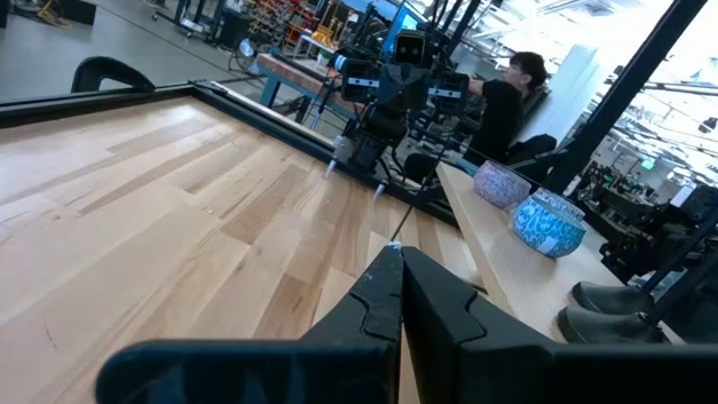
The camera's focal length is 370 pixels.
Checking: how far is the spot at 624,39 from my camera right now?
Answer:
3.91 m.
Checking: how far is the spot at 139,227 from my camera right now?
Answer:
0.36 m.
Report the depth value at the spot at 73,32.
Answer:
2.93 m.
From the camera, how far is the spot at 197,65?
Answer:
3.71 m.
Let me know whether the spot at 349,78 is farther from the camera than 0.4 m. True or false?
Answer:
True.
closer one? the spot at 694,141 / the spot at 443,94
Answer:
The spot at 443,94.
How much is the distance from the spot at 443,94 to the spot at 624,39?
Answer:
4.58 m.
